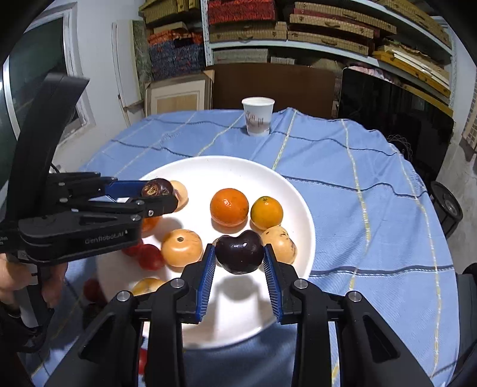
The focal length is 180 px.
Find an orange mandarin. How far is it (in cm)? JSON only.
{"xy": [229, 207], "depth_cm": 20.1}
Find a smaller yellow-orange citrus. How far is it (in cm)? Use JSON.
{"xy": [266, 213], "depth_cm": 19.5}
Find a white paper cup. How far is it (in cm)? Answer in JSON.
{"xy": [258, 116], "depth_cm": 37.2}
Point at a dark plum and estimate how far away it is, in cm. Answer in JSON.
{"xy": [239, 251], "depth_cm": 11.3}
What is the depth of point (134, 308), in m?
0.060
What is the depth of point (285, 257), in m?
0.160
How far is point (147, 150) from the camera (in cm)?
40.3
